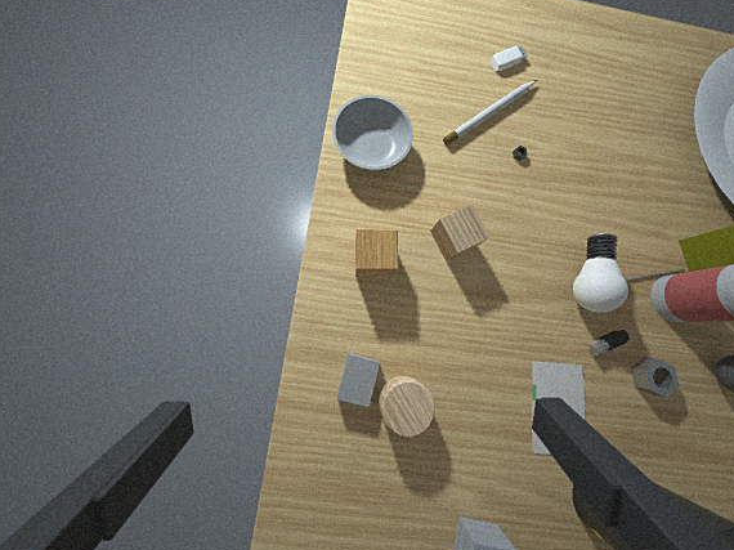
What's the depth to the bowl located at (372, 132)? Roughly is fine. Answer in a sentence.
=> Judging by eye, the bowl located at (372, 132) is 34 centimeters from the camera.
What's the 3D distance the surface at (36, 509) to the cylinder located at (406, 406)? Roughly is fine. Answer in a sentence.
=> The actual distance between the surface at (36, 509) and the cylinder located at (406, 406) is close to 112 centimeters.
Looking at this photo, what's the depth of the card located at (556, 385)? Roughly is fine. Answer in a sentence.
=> In this image, the depth of the card located at (556, 385) is roughly 30 centimeters.
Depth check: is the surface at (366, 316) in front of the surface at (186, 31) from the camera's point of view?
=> yes
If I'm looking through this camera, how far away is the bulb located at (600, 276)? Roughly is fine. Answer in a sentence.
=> Looking through the camera, the bulb located at (600, 276) is about 29 centimeters away.
